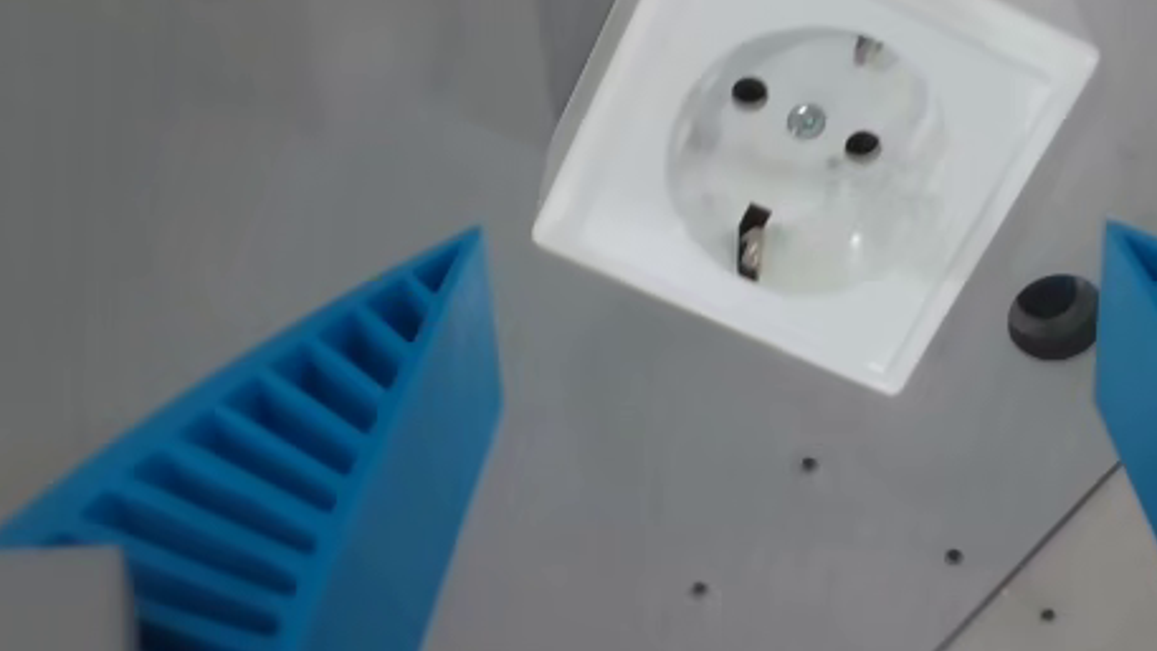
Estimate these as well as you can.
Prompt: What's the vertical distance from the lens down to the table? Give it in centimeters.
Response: It's 24.8 cm up.

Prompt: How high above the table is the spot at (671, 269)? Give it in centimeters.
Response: It's 5.1 cm up.

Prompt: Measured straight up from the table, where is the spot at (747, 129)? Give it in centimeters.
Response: It's 3.3 cm up.

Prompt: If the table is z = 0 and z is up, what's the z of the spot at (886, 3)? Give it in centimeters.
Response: It's 4.9 cm up.

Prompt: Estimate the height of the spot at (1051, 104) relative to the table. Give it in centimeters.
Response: Its height is 4.9 cm.

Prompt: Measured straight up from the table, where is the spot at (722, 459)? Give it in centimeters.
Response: It's 0.0 cm up.

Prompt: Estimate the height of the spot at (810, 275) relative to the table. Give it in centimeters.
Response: It's 4.9 cm up.

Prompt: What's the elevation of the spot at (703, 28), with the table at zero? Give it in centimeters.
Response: It's 5.0 cm up.

